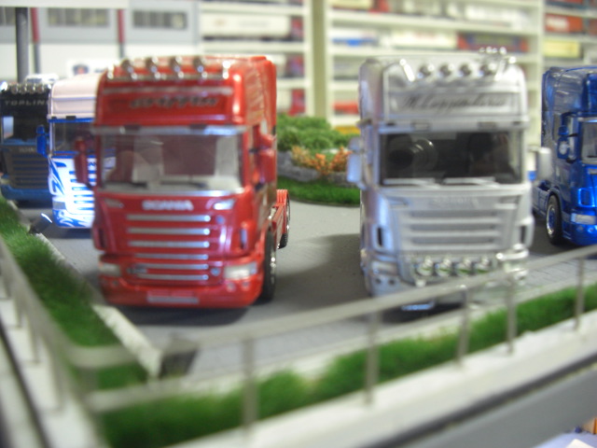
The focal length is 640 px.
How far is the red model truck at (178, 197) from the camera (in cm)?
23.3
